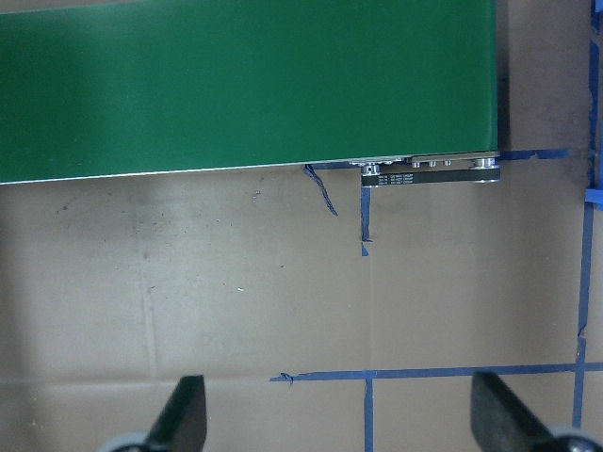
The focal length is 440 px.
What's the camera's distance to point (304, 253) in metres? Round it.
0.48 m

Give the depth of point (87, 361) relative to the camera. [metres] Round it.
0.51 m

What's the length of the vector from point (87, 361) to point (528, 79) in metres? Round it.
0.58 m

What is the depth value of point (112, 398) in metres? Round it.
0.51 m

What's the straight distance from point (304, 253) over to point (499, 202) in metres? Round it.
0.22 m

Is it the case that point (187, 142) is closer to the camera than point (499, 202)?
yes

